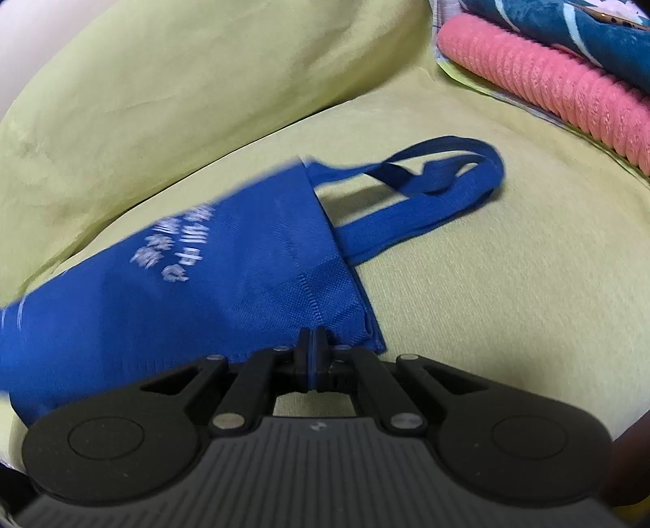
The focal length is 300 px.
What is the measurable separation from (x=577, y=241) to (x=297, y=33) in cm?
47.4

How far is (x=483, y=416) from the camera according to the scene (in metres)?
0.050

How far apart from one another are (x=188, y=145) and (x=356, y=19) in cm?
37.2

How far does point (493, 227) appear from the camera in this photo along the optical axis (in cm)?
18.0

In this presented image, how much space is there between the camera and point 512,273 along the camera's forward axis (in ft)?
0.501

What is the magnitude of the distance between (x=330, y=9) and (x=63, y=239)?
809mm

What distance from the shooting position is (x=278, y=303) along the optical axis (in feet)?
0.488

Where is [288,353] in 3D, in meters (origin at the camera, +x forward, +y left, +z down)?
(0.098, 0.010, 0.032)

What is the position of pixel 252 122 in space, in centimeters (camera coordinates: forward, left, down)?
(48.7, 11.6, -24.0)

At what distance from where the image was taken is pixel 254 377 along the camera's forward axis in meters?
0.074

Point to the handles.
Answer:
[438, 178]

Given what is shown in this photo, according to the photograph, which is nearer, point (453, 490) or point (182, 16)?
point (453, 490)

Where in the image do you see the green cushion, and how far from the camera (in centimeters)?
[508, 284], 14.9 centimeters

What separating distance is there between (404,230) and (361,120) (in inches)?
11.40

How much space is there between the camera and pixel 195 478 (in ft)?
0.118

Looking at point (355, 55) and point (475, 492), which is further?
point (355, 55)

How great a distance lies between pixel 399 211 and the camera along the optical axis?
0.176 m

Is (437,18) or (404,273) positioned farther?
(437,18)

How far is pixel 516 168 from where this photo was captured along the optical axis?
21.7cm
